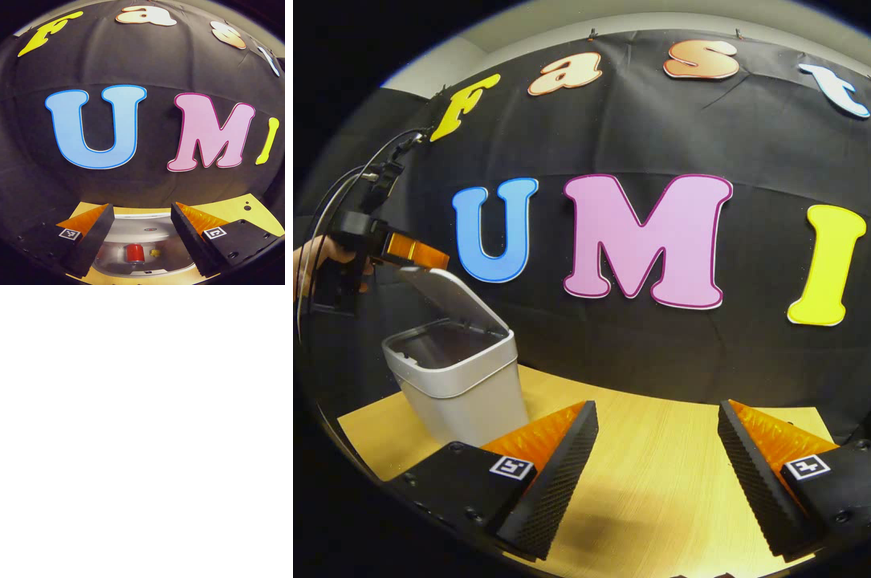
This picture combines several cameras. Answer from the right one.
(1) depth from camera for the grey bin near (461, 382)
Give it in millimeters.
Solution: 315 millimeters
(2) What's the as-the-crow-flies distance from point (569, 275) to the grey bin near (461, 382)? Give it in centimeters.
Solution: 36.2 centimeters
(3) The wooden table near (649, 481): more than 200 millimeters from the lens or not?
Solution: yes
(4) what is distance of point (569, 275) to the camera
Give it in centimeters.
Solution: 59.2 centimeters
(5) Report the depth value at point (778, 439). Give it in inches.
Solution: 2.6 inches
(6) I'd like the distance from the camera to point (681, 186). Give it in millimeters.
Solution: 432 millimeters
